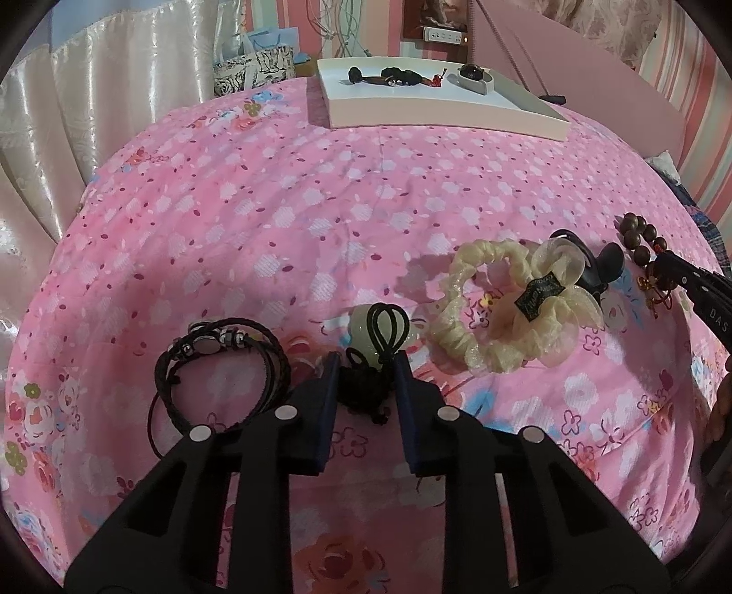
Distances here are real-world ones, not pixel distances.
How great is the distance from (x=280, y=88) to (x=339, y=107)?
16.2 centimetres

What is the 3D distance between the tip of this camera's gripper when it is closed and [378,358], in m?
0.013

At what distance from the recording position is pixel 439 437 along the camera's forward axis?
7.0 centimetres

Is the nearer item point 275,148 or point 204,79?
point 275,148

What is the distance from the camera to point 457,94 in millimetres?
339

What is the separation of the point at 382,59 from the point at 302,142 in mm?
291

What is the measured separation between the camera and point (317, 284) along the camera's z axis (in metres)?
0.150

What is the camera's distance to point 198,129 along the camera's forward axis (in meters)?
0.253

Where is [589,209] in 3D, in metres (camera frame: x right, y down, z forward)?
(0.218, -0.080, 0.204)

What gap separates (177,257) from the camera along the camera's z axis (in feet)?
0.510

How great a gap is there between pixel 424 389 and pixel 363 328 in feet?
0.155

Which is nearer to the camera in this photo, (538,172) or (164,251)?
(164,251)

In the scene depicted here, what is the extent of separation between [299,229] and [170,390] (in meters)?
0.121

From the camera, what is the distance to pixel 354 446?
10.6 centimetres

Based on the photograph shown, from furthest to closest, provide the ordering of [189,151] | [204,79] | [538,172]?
[204,79]
[538,172]
[189,151]

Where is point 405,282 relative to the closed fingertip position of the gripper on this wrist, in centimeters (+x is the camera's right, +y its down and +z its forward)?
(2.2, -4.0, 2.2)

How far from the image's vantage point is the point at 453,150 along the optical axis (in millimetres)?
235

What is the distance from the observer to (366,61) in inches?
14.06

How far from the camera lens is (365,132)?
250mm

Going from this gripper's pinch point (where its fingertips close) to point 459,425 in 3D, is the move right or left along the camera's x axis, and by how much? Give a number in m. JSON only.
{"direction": "right", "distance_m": 0.027}

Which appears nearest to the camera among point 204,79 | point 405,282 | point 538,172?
point 405,282

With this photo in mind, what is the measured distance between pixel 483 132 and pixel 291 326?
11.62 inches

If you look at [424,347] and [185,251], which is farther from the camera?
[185,251]

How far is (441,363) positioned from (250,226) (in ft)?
0.470

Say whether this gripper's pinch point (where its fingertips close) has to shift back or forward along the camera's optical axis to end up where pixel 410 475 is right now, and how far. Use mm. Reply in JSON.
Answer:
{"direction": "back", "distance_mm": 32}

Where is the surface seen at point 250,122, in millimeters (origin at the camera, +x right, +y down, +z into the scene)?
(-131, -193, 261)

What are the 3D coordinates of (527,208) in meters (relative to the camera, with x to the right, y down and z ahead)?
(0.129, -0.066, 0.193)
